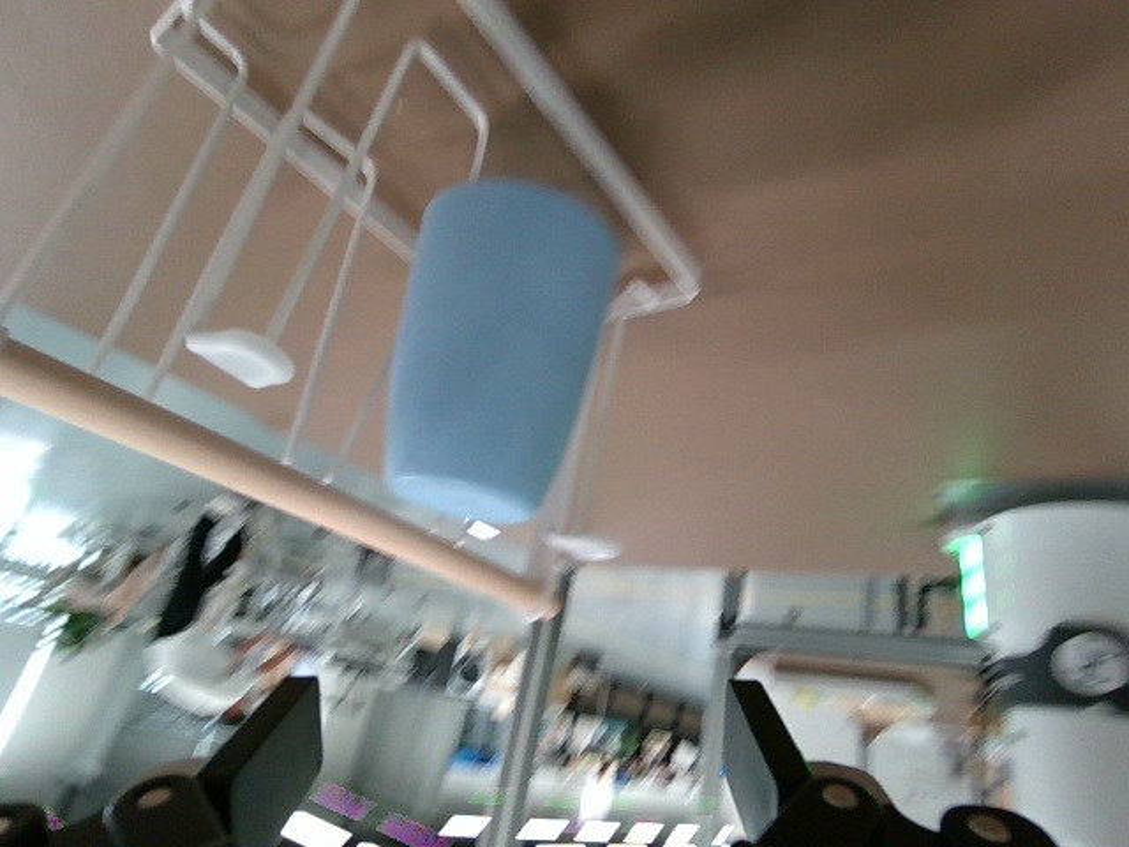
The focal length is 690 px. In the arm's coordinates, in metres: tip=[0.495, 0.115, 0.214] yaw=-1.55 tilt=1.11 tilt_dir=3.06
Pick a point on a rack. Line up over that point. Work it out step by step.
Rack: at (605, 168)
Spot straight below the gripper: (655, 59)
Offset right in the image ≈ -0.015 m
Offset up in the image ≈ -0.052 m
Image right, in the arm's axes = (cos(yaw), sin(yaw)) = (cos(-1.55), sin(-1.55)) = (0.021, -1.000)
Image up, in the arm's axes = (-sin(yaw), cos(yaw)) = (1.000, 0.021)
Move = offset right × image right + offset up × image up = -0.015 × (0.021, -1.000) + (-0.052) × (1.000, 0.021) = (-0.052, 0.014) m
Goal = tip + move = (0.495, 0.115) + (-0.052, 0.014) = (0.443, 0.129) m
Distance to move = √((-0.052)² + 0.014²) = 0.054 m
Lined up before moving (within 0.02 m)? 0.054 ≥ 0.02, so no
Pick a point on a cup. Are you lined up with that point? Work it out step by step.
Cup: at (498, 344)
Spot straight below the gripper: (655, 59)
Offset right in the image ≈ -0.032 m
Offset up in the image ≈ -0.016 m
Image right, in the arm's axes = (cos(yaw), sin(yaw)) = (cos(-1.55), sin(-1.55)) = (0.021, -1.000)
Image up, in the arm's axes = (-sin(yaw), cos(yaw)) = (1.000, 0.021)
Move = offset right × image right + offset up × image up = -0.032 × (0.021, -1.000) + (-0.016) × (1.000, 0.021) = (-0.017, 0.032) m
Goal = tip + move = (0.495, 0.115) + (-0.017, 0.032) = (0.478, 0.147) m
Distance to move = √((-0.017)² + 0.032²) = 0.036 m
Lined up (within 0.02 m)? 0.036 ≥ 0.02, so no
